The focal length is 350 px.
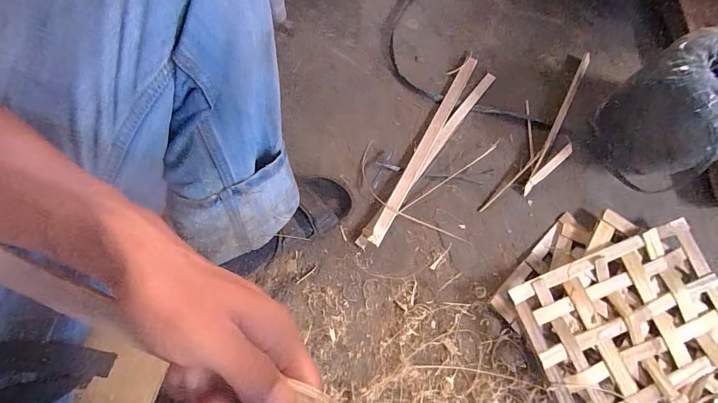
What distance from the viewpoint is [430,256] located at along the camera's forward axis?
60.5 cm

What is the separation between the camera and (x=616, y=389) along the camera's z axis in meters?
0.53

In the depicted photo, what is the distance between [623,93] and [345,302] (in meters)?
0.58

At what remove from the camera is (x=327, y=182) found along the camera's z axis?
59.6cm

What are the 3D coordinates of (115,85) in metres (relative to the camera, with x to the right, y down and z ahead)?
(-0.174, -0.083, 0.251)

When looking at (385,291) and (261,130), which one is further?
(385,291)

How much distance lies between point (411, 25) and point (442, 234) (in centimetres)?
43.3

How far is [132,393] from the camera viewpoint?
43.4 centimetres

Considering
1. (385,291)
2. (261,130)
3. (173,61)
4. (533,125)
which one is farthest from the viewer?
(533,125)

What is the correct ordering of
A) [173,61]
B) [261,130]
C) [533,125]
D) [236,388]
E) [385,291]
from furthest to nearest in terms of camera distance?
[533,125], [385,291], [261,130], [173,61], [236,388]

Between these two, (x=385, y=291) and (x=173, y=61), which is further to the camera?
(x=385, y=291)

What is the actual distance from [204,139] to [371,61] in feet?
1.53

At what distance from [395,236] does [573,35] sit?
52.6 centimetres

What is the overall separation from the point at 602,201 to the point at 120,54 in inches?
27.96

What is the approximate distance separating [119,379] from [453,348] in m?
0.47

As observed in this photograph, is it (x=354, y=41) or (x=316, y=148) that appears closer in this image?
(x=316, y=148)

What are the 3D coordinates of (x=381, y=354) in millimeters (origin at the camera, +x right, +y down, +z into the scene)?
(37, 246, 566)

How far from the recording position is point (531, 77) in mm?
698

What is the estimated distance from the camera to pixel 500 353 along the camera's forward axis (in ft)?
1.86

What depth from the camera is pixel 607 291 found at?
570mm

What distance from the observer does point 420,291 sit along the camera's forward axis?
1.946 ft

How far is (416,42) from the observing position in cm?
71.1

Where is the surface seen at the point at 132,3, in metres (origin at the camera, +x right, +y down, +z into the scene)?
(-0.148, -0.130, 0.231)
